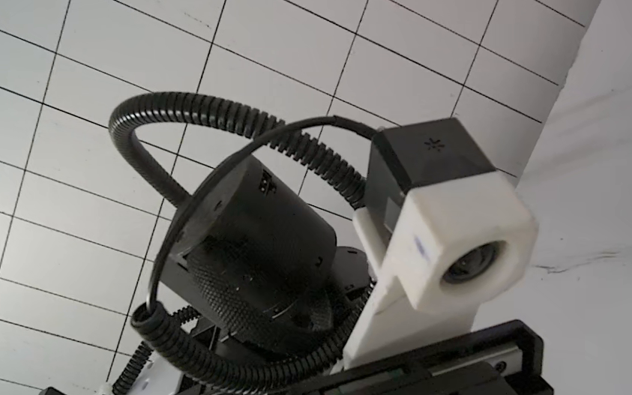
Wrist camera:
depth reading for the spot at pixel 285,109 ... 26.5 in.
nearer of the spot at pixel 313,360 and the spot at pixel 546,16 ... The spot at pixel 313,360.
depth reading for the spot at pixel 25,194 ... 26.0 in.
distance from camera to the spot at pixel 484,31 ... 26.8 in.
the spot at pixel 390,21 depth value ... 26.2 in.
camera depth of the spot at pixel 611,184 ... 19.4 in.
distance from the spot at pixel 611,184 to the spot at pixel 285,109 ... 15.6 in.
